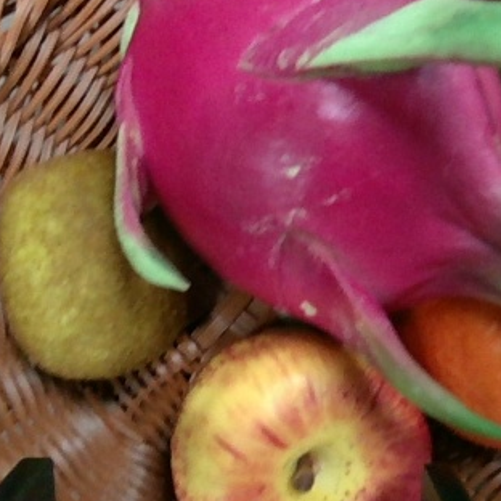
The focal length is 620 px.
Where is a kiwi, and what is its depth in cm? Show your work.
Position in the image: (85, 315)
Edge pixels: (25, 169), (127, 370)
Size in the image = sqrt((127 - 25)^2 + (370 - 169)^2) = 225 px
True size ≈ 6.4 cm
Depth = focal length * true size / size in the image = 620 * 6.4 / 225 = 17.6 cm
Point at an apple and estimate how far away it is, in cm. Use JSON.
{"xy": [299, 455], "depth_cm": 16.0}
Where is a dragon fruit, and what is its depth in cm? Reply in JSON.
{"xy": [317, 130], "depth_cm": 13.4}
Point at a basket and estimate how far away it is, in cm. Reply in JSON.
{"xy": [18, 90], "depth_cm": 18.8}
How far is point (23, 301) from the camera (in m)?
0.169
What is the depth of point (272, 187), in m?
0.138
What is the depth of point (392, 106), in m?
0.135
